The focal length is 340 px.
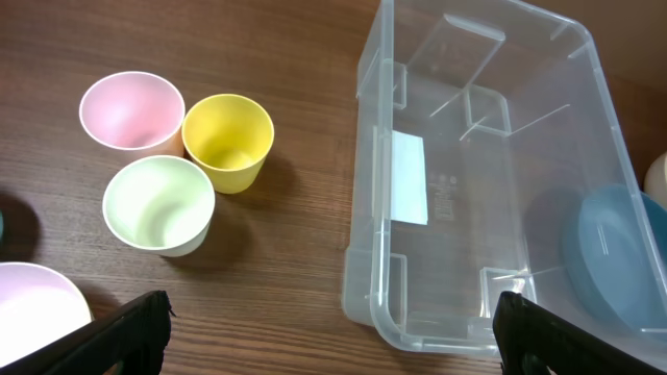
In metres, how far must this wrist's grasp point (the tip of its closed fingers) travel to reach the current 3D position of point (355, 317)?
0.250

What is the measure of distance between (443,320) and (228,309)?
0.225 metres

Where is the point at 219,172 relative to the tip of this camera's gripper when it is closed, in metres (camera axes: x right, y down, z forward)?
(-0.095, -0.047, 0.187)

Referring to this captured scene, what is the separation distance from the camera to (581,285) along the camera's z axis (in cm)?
36.0

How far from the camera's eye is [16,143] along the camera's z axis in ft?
1.049

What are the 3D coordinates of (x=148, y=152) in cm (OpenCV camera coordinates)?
(-15.1, -2.9, 27.4)

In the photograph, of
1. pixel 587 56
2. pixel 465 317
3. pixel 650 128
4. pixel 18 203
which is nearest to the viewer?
pixel 18 203

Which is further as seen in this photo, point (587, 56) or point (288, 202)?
point (587, 56)

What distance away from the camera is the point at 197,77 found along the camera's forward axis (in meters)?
0.398

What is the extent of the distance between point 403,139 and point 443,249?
14.9 cm

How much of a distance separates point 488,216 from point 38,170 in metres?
0.495

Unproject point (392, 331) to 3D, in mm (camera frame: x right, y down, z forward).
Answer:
(38, 93, 220)

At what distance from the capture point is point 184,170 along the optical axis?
0.278 metres

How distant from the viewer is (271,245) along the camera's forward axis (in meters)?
0.348

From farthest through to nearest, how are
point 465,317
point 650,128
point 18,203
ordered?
point 650,128 > point 465,317 > point 18,203

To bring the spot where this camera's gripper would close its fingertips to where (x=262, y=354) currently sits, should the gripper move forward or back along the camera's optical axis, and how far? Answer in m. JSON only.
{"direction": "forward", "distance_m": 0.213}

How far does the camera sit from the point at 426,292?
0.374 meters

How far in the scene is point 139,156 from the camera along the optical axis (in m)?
0.277

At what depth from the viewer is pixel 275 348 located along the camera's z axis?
31.3cm

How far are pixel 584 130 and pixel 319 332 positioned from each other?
372 mm

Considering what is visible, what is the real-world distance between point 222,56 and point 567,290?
0.489 metres

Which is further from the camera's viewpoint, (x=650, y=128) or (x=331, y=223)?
(x=650, y=128)

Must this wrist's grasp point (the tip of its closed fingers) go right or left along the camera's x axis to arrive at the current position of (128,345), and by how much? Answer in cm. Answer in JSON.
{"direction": "left", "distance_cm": 4.7}

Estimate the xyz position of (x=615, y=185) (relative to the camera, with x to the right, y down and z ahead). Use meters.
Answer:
(0.288, -0.003, 0.343)

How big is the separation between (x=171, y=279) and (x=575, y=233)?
0.427 m

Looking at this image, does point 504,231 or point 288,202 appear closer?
point 288,202

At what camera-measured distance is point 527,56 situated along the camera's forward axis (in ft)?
1.466
